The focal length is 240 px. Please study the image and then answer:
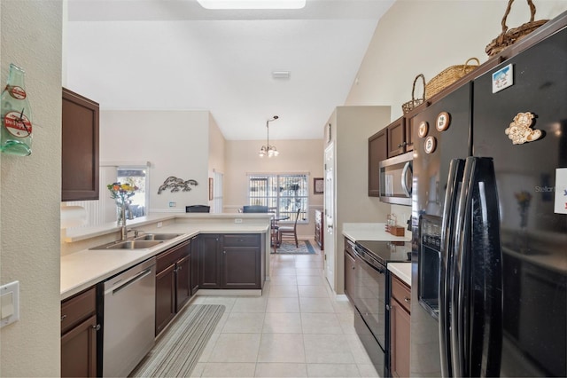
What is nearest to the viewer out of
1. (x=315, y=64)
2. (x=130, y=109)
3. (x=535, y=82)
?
(x=535, y=82)

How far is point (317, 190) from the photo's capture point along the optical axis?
25.7ft

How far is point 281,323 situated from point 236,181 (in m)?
5.68

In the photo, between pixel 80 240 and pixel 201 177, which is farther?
pixel 201 177

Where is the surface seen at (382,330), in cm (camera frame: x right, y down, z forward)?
(74, 106, 184)

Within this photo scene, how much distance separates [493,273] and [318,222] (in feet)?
20.2

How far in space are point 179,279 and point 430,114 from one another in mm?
2823

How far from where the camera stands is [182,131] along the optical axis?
19.2 feet

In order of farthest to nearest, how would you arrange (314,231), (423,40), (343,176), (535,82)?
(314,231)
(343,176)
(423,40)
(535,82)

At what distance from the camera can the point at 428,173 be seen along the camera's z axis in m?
1.03

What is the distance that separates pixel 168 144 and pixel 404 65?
16.8 feet

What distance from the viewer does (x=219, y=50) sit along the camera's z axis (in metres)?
4.05

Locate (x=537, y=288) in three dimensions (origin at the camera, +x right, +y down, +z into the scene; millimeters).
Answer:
(619, 243, 596)

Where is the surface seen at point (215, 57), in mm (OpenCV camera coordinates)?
(-1172, -2276, 4227)

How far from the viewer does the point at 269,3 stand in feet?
7.28

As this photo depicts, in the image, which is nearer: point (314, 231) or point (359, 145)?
point (359, 145)

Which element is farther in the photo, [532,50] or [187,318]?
[187,318]

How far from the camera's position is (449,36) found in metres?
2.12

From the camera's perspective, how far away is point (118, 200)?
2648mm

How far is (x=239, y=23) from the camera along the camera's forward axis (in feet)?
11.5

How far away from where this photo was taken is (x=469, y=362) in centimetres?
69

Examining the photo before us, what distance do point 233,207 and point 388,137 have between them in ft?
20.0

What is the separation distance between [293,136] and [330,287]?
5.16 m
